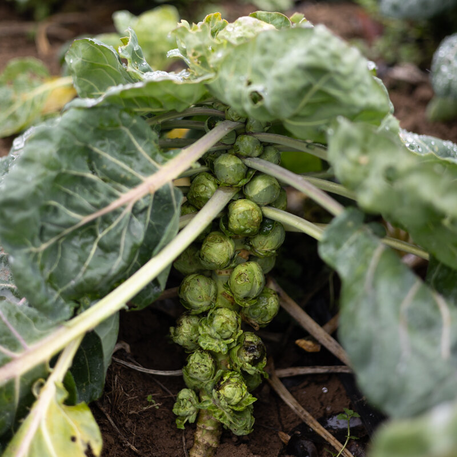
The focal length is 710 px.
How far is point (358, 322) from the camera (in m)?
0.490
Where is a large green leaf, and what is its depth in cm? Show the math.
Pixel: (299, 80)
Edge pixels: (217, 70), (387, 96)
Size in the image = sqrt((387 - 217)**2 + (96 - 70)**2) = 172 px
Real size ~ 13.1 cm
Depth = focal length * real size / size in the image = 710 * 13.1 / 172 = 54.1 cm
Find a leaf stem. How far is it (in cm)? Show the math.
Pixel: (295, 183)
Edge pixels: (246, 157), (343, 209)
Size in the image = sqrt((343 - 246)**2 + (209 - 157)**2) = 110 px
Real size ~ 9.3 cm
Depth = focal length * real size / size in the image = 710 * 9.3 / 110 = 60.0 cm
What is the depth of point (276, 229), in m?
0.637
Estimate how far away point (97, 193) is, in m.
0.577
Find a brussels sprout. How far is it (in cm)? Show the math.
Pixel: (219, 330)
Edge pixels: (204, 348), (233, 311)
Size in the image = sqrt((233 - 204)**2 + (348 - 311)**2) = 47 px
Real size ~ 4.2 cm
Depth = focal length * real size / size in the image = 710 * 4.2 / 47 = 63.4 cm
